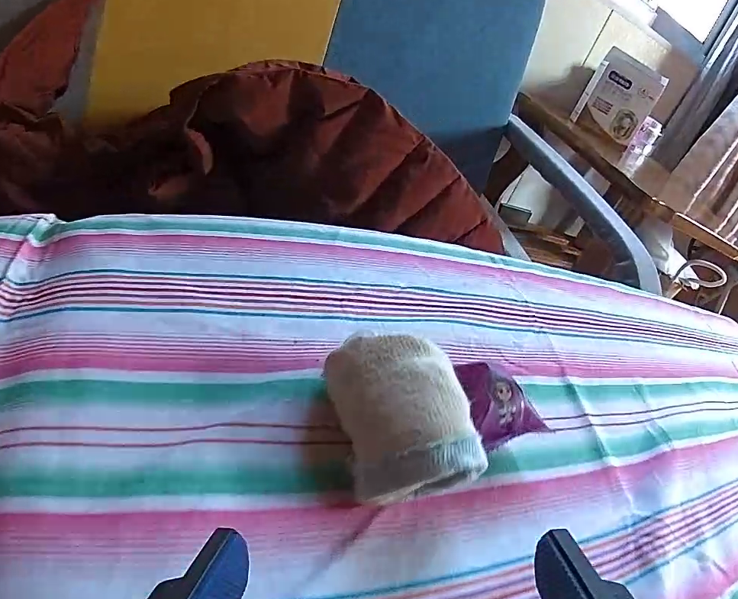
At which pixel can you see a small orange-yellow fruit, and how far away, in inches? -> I don't see any small orange-yellow fruit in this image.
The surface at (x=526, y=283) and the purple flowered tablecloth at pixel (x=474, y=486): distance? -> I'd need a view that shows the purple flowered tablecloth, and this one doesn't.
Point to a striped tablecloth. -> (x=95, y=483)
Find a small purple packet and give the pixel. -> (x=504, y=404)
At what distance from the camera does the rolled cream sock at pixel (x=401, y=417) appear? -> 7.0 inches
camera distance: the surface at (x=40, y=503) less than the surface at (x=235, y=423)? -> yes
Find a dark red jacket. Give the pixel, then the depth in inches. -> (x=262, y=147), 17.4 inches
